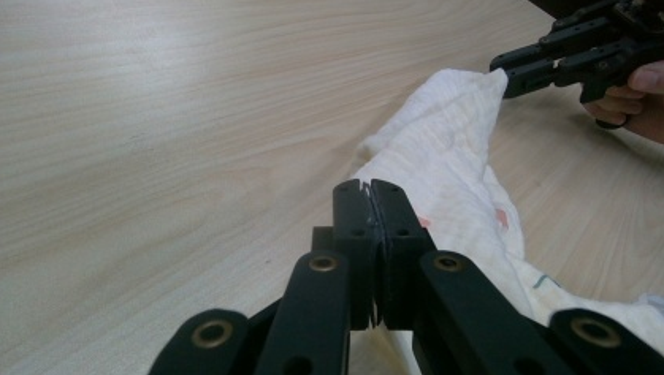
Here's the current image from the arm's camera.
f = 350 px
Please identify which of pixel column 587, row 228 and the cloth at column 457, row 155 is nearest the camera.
Looks like the cloth at column 457, row 155.
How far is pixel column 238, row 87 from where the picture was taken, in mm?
218 mm from the camera.
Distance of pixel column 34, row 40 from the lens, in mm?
Pixel column 34, row 40 sits about 192 mm away.
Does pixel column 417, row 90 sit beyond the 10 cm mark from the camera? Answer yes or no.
yes
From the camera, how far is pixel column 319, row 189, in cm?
Close to 19.0 cm.
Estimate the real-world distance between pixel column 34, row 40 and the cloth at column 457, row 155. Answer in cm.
That's roughly 24.7 cm.
